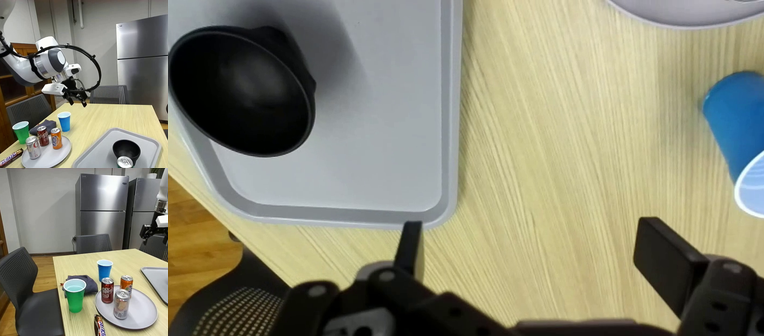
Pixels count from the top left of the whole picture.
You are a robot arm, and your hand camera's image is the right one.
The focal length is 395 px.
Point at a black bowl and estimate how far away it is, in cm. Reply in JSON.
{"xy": [240, 93], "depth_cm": 38.5}
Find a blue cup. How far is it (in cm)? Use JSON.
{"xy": [749, 118], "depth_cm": 32.1}
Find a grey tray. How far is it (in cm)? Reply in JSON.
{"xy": [375, 214], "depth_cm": 50.8}
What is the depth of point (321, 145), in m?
0.45
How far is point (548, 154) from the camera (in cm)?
44.1
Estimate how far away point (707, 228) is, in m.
0.50
